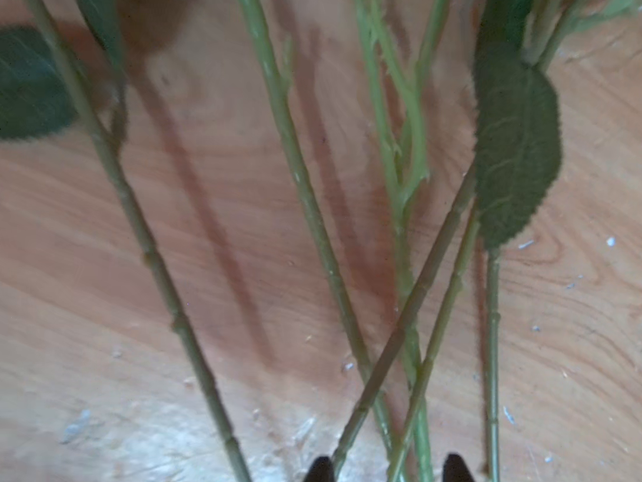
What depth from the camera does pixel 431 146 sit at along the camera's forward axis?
0.13 meters

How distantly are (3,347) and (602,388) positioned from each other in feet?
0.66

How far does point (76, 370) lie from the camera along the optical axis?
13.7cm

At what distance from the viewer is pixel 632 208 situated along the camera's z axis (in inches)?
5.16

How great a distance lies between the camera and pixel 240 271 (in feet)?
0.44

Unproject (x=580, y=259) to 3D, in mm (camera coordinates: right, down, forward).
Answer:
(95, 6, 132)

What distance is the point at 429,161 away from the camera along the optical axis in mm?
133

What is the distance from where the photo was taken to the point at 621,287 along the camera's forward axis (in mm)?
132

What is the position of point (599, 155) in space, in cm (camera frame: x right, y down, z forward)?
(10.2, -2.9, 13.1)

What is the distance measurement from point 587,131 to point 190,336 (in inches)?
6.02

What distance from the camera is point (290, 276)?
0.14 metres

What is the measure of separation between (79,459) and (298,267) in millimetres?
89

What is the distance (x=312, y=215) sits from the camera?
5.26 inches

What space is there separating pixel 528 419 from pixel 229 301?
113 mm

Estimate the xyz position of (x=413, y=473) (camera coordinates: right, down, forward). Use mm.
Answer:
(33, 77, 134)

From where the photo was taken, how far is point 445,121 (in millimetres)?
132

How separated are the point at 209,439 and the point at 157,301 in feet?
0.15

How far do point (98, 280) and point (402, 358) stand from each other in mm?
100
